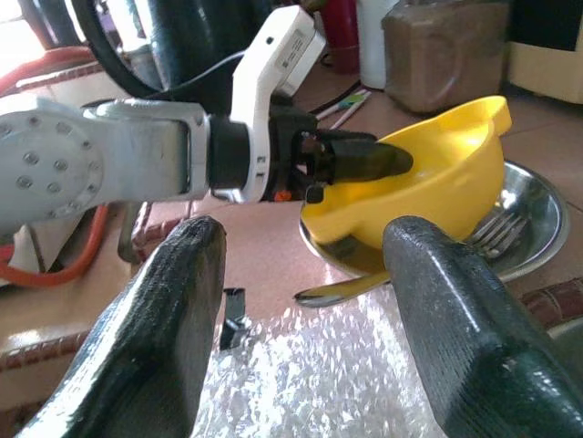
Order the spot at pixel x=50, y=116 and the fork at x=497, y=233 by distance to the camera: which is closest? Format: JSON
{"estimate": "spot at pixel x=50, y=116"}

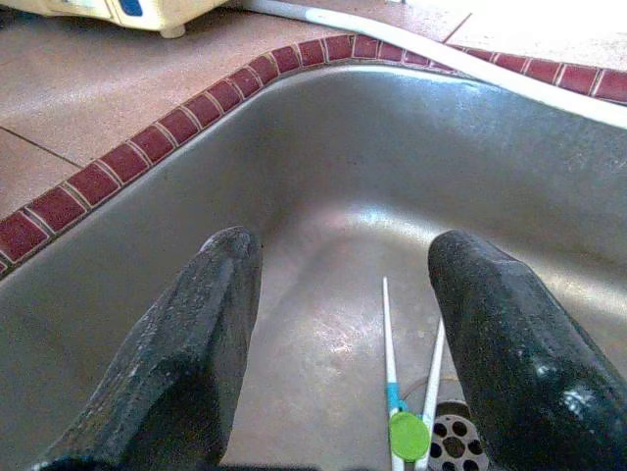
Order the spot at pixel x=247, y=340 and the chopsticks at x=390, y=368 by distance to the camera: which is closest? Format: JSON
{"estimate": "spot at pixel x=247, y=340"}

